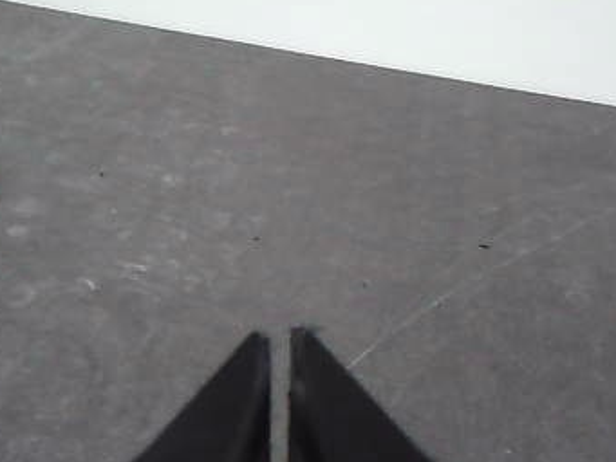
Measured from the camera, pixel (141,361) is 13.6 in away.
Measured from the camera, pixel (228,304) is 15.3 in away.
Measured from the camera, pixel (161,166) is 19.6 in away.
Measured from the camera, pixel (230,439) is 3.6 in away.
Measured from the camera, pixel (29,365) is 13.1 in away.
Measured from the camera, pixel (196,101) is 23.5 in away.
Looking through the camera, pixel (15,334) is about 13.7 in away.
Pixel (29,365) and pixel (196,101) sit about 12.0 in from each other.
